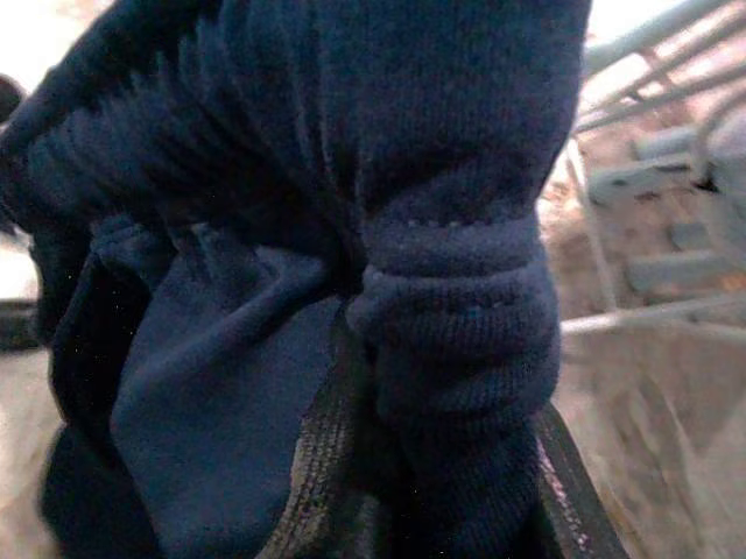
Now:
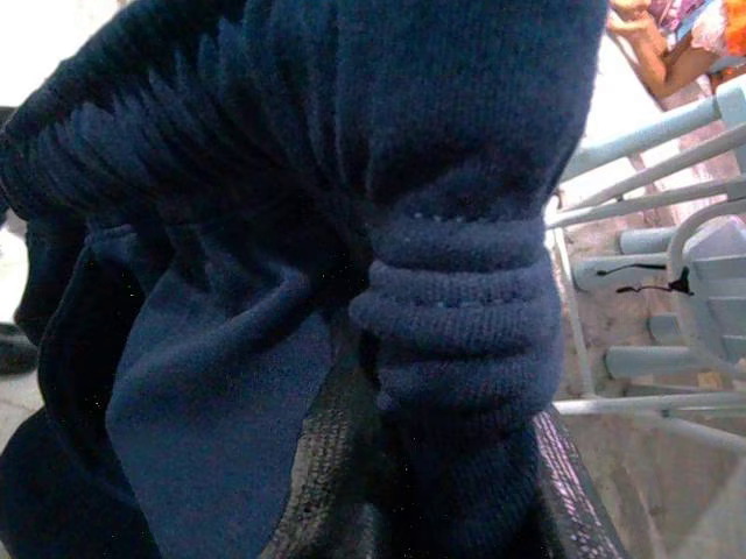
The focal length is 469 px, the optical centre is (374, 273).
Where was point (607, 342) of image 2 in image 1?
[628, 255]
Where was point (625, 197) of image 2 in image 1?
[639, 93]
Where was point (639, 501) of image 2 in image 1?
[666, 407]
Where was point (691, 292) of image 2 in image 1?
[716, 190]
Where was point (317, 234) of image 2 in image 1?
moved
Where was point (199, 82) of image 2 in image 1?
on the gripper
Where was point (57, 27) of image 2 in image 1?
out of view
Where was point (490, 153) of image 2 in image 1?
on the gripper
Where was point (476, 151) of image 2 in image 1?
on the gripper
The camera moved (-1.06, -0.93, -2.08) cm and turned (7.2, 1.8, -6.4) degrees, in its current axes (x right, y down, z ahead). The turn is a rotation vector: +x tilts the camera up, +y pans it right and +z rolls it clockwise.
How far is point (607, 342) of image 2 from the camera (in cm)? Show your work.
Same point in image 1: (628, 255)
Lens distortion: small
Corrected for the turn = (628, 255) rotated by (-7.2, -1.8, 6.4) degrees = (608, 341)
Shift in x = 608 - 607 = 1 px, too small to triangulate
Depth by eye ≈ 109.8 cm
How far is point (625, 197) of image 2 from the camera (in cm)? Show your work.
Same point in image 1: (639, 93)
Lens distortion: small
Corrected for the turn = (639, 93) rotated by (-7.2, -1.8, 6.4) degrees = (625, 188)
Shift in y = 188 - 197 = -9 px, too small to triangulate
Depth by eye ≈ 75.9 cm
